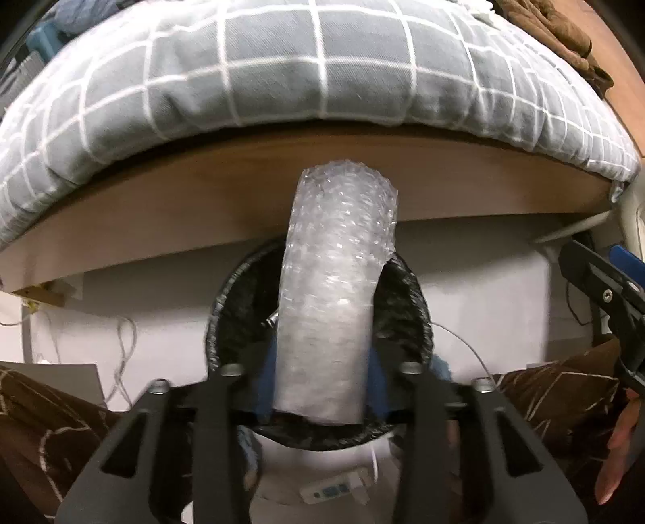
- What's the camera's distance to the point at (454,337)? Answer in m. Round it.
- The camera is 0.54 m from the point at (454,337).
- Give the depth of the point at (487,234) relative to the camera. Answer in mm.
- I'd estimate 618 mm.
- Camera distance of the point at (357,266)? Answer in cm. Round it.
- I'd estimate 11 cm.
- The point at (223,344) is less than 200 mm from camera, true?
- No.
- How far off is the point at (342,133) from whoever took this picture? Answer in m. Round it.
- Approximately 0.16 m.
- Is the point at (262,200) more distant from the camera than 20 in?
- No.
